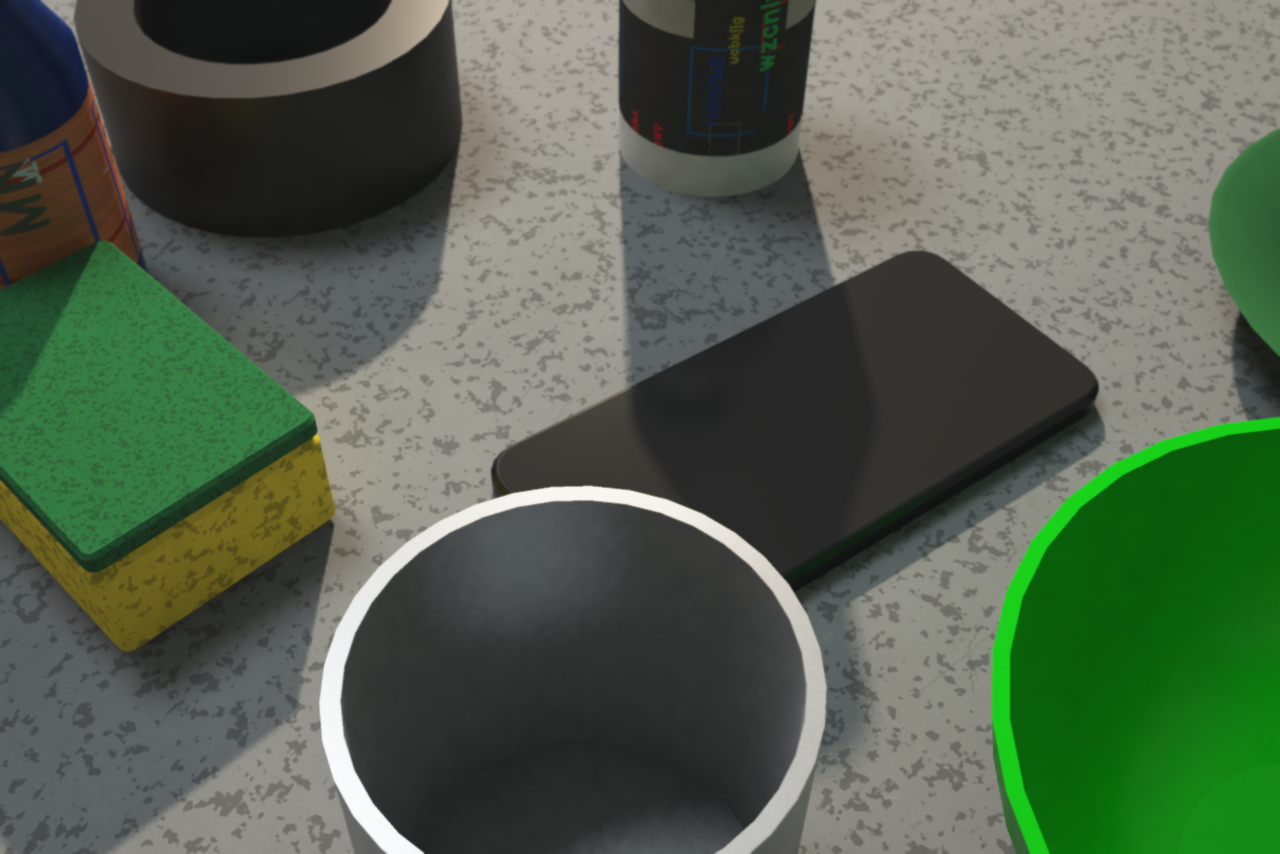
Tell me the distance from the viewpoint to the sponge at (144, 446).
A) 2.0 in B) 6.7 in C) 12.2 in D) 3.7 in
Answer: C)
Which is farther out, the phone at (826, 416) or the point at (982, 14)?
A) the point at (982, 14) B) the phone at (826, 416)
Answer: A)
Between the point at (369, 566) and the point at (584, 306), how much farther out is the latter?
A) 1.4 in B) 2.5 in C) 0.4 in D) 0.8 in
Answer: B)
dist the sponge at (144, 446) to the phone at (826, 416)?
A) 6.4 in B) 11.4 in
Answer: A)
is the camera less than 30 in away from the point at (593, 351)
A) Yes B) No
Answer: A)
